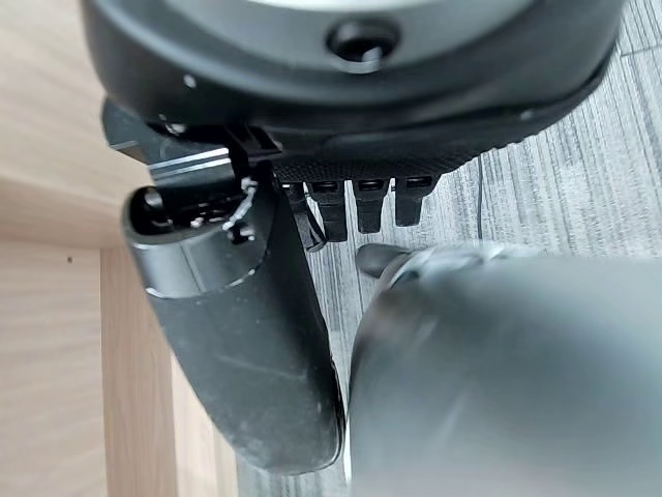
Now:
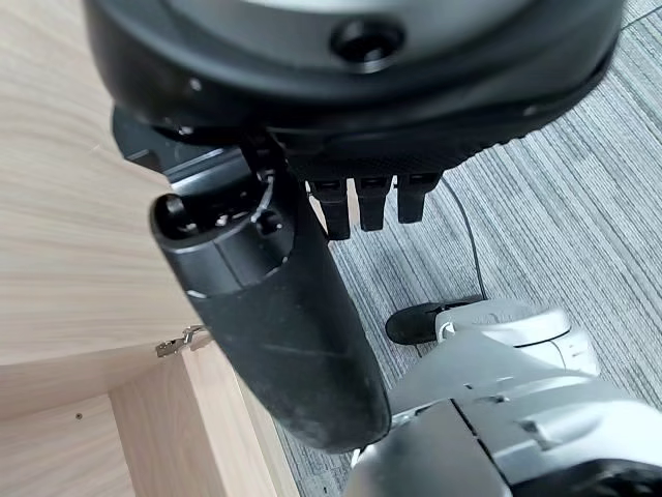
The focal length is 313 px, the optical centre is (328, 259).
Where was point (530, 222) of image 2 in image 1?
[497, 210]
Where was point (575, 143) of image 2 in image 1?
[570, 147]
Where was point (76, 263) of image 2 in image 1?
[65, 102]
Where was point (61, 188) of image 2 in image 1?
[57, 31]
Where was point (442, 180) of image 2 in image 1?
hidden
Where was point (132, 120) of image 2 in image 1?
on the gripper
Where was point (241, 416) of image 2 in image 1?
hidden
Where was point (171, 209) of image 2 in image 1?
on the gripper
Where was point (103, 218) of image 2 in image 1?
[89, 68]
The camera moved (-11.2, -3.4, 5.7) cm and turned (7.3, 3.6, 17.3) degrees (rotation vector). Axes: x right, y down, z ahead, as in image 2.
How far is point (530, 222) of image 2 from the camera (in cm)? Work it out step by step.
Match in image 1: (497, 210)
Lens distortion: small
Corrected for the turn = (497, 210) rotated by (-7.3, -3.6, -17.3) degrees = (454, 208)
Parallax in x = 454 - 530 = -76 px
Pixels from centre = 454 - 328 = 126 px
Depth = (focal length * move right - pixels from centre * move ahead) / parallax = (313 * (-11.2) - 126 * 5.7) / (-76) = (-3505.6 - 718.2) / (-76) = -4223.8 / (-76) = 55.6 cm
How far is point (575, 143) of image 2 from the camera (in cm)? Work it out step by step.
Match in image 1: (570, 147)
Lens distortion: small
Corrected for the turn = (570, 147) rotated by (-7.3, -3.6, -17.3) degrees = (496, 136)
Parallax in x = 496 - 575 = -79 px
Pixels from centre = 496 - 328 = 168 px
Depth = (focal length * move right - pixels from centre * move ahead) / parallax = (313 * (-11.2) - 168 * 5.7) / (-79) = (-3505.6 - 957.6) / (-79) = -4463.2 / (-79) = 56.5 cm
